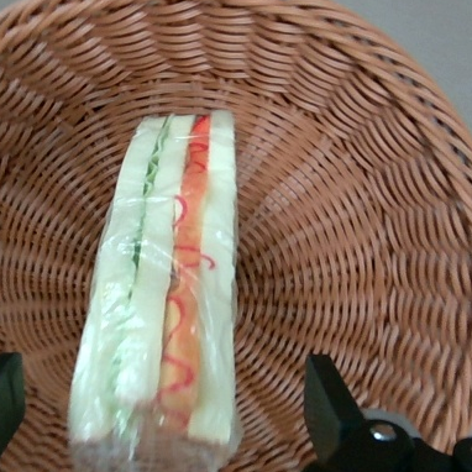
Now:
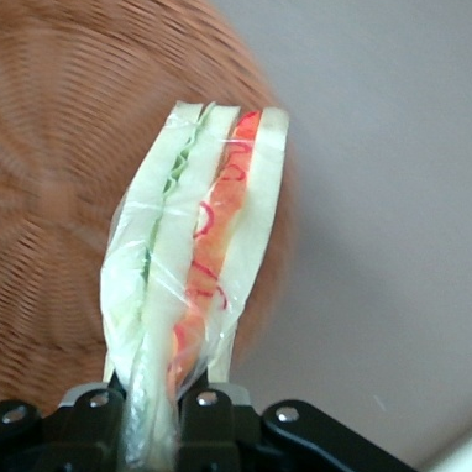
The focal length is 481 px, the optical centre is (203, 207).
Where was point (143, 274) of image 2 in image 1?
moved
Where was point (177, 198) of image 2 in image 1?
moved
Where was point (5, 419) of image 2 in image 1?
on the gripper
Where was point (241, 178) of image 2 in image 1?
moved
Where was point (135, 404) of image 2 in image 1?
moved
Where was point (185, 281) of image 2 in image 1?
moved
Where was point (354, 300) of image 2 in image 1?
out of view
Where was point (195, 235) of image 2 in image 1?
moved
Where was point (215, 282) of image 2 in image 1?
moved
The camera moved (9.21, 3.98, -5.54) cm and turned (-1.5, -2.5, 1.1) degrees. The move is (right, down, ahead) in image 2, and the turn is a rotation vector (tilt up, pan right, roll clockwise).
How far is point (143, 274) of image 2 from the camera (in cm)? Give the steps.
Same point in image 1: it moved, so can't triangulate
Depth by eye ≈ 13.1 cm
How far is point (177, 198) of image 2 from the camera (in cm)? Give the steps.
Same point in image 1: it moved, so can't triangulate
Depth by eye ≈ 14.7 cm
